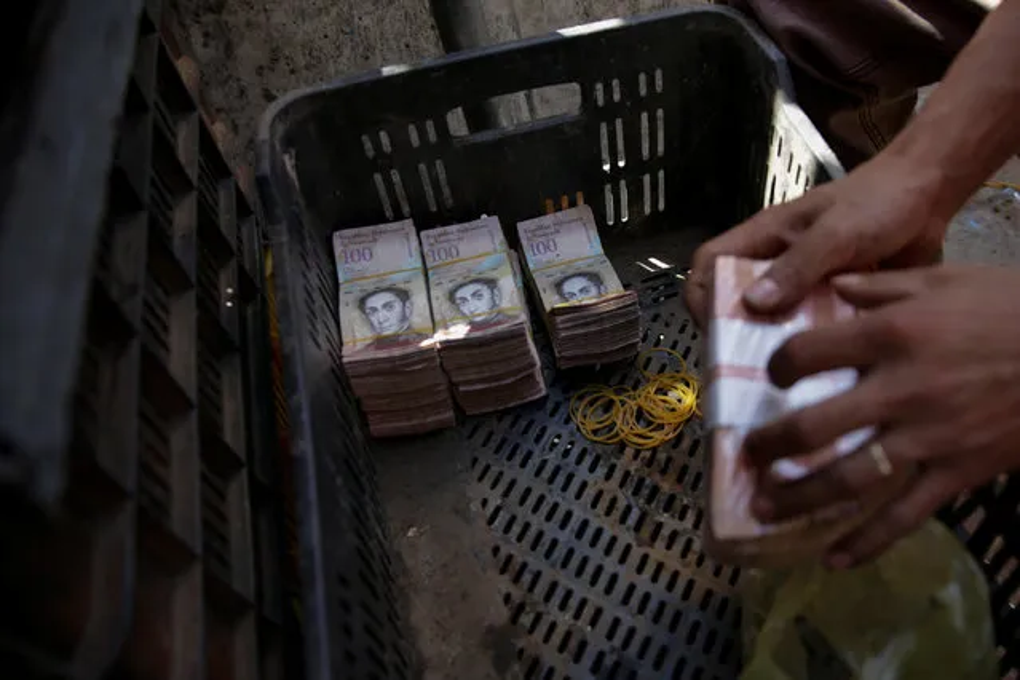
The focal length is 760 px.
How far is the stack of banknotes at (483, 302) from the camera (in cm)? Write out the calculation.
Opposite edges: (458, 222), (503, 409)
Actual size ≈ 22.1 cm
Apparent size = sqrt((503 - 458)^2 + (409 - 222)^2) = 192 px
Depth = focal length * actual size / apparent size = 760 * 22.1 / 192 = 87.5 cm
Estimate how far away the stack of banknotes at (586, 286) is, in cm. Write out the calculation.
Opposite edges: (558, 210), (608, 363)
Actual size ≈ 19.2 cm
Apparent size = sqrt((608 - 558)^2 + (363 - 210)^2) = 161 px
Depth = focal length * actual size / apparent size = 760 * 19.2 / 161 = 90.6 cm
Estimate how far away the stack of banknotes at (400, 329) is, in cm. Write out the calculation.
Opposite edges: (363, 226), (407, 435)
Actual size ≈ 24.3 cm
Apparent size = sqrt((407 - 363)^2 + (435 - 226)^2) = 214 px
Depth = focal length * actual size / apparent size = 760 * 24.3 / 214 = 86.3 cm
